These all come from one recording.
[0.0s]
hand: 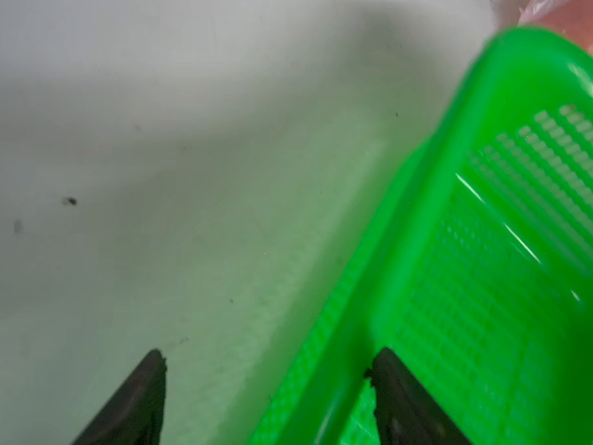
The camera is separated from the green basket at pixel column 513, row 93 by 18.8 centimetres.
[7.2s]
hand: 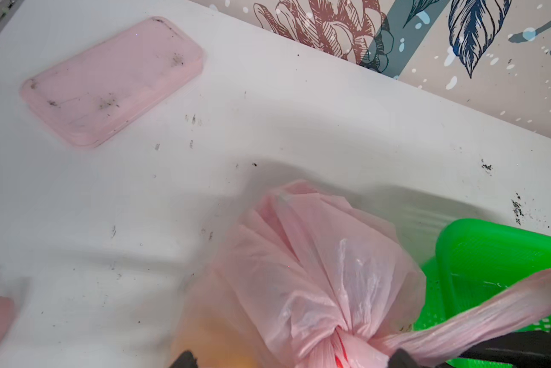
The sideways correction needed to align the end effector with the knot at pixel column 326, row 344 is 2.4 centimetres to the right.
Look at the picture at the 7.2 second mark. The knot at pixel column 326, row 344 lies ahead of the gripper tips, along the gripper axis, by 6.3 centimetres.
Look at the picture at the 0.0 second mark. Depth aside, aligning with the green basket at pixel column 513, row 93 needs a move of 14.2 centimetres to the right and 4.3 centimetres up.
